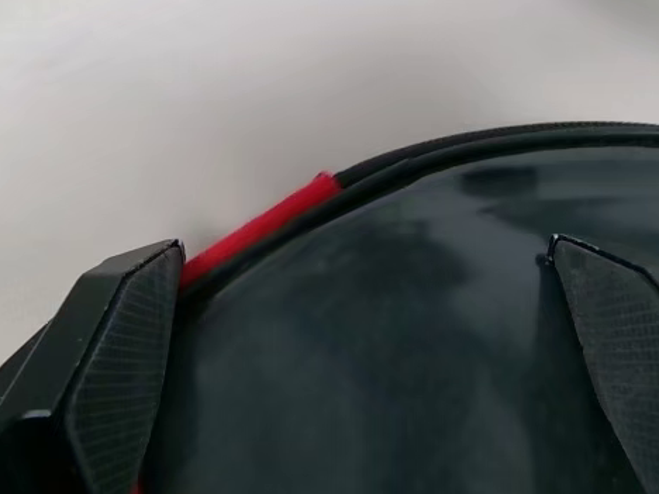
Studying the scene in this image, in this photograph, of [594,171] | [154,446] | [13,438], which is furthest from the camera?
[594,171]

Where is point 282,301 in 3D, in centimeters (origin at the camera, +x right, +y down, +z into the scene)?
(-0.8, 1.0, 10.0)

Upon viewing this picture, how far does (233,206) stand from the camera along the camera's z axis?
0.396ft

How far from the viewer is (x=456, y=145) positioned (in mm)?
113

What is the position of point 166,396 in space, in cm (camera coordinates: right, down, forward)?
(-2.6, 2.4, 9.1)

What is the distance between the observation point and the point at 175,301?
9.3cm

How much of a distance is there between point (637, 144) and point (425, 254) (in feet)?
0.18

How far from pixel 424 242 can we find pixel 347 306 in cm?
2.0

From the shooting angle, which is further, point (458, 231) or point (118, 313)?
point (458, 231)

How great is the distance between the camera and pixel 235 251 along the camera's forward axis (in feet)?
0.33

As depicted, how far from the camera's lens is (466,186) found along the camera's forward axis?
0.366ft

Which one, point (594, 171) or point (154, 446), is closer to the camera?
point (154, 446)

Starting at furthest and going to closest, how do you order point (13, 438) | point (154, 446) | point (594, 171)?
point (594, 171), point (154, 446), point (13, 438)

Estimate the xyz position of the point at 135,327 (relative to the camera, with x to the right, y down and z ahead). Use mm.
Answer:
(-27, 11, 76)

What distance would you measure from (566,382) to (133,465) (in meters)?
0.07

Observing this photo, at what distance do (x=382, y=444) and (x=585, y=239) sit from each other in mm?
48

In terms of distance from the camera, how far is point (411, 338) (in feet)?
0.33

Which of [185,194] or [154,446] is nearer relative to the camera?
[154,446]

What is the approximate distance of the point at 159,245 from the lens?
0.09 metres

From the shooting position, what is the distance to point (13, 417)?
0.186 feet

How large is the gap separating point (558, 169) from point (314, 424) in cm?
7.1

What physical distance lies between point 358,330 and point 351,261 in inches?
0.51

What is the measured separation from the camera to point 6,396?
0.191 ft
